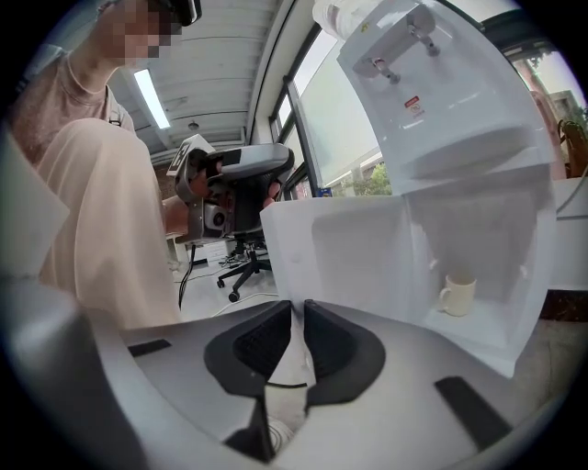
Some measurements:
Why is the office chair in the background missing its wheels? It isn't; its base has wheels.
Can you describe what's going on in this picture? A gripper with black fingertips is facing a white water dispenser whose lower compartment door is open. On the left, a person in light-colored clothing is holding a dark handheld device. Behind them is a bright indoor room with large windows, a ceiling light and an office chair.
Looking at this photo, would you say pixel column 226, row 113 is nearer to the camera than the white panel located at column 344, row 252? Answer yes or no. No
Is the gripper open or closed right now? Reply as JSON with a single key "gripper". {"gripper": "closed"}
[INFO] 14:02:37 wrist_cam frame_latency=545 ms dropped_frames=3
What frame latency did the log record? 545 ms
